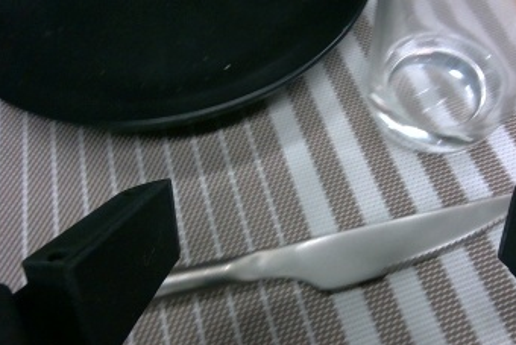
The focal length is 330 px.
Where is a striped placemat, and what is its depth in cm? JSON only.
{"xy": [293, 177], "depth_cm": 14.5}
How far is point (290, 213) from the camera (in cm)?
13.9
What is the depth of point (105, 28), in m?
0.173
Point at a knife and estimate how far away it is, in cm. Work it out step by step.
Pixel: (333, 262)
Edges: (330, 235), (342, 287)
Span in pixels = √((342 - 330)² + (287 - 235)²) = 53 px
True span ≈ 2.0 cm
Depth = focal length · true span / span in pixels = 330 · 2.0 / 53 = 12.5 cm
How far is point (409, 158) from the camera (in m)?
0.148
